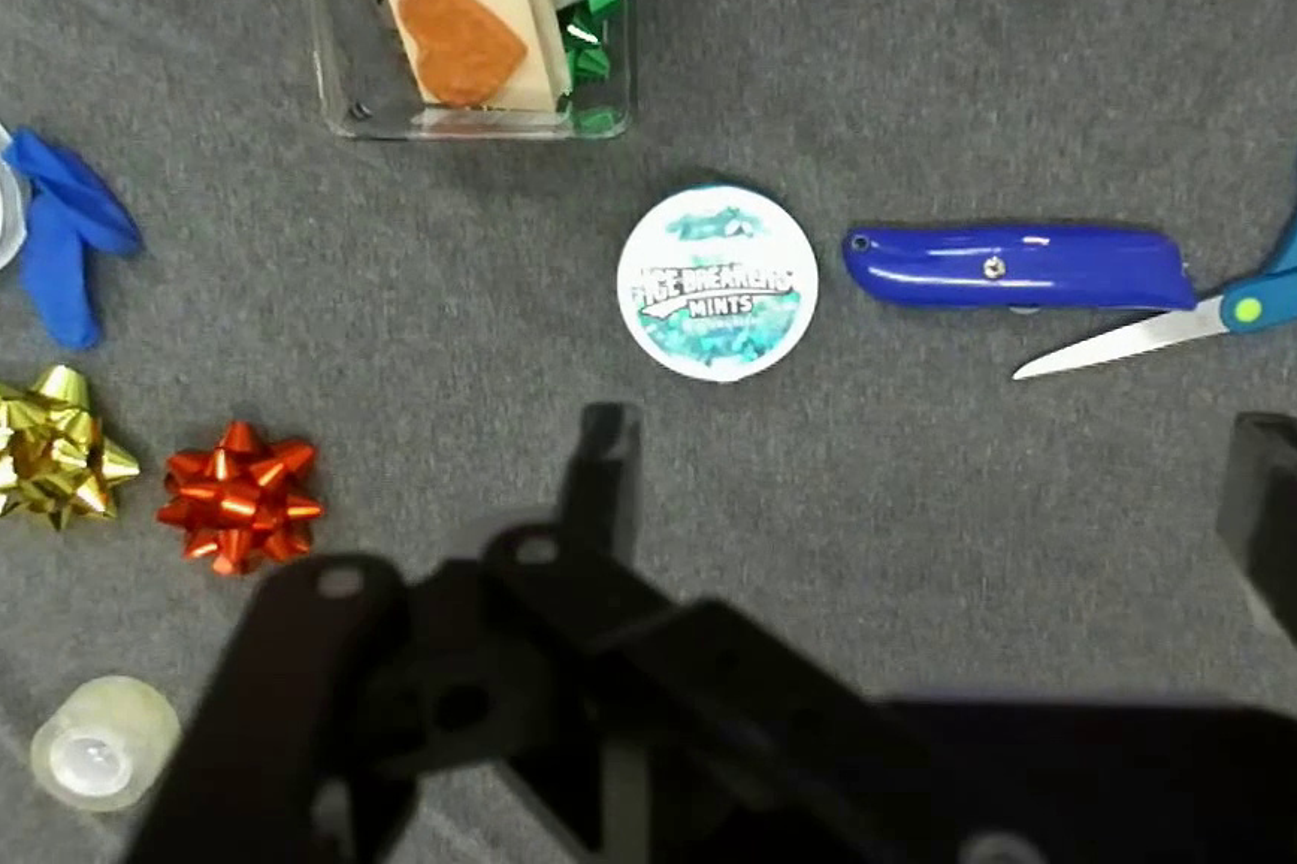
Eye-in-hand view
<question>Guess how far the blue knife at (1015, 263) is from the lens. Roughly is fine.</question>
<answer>Roughly 431 mm.</answer>
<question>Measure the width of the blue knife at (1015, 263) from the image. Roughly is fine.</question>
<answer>Roughly 32 mm.</answer>
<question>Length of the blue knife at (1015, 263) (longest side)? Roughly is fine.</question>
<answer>around 132 mm</answer>
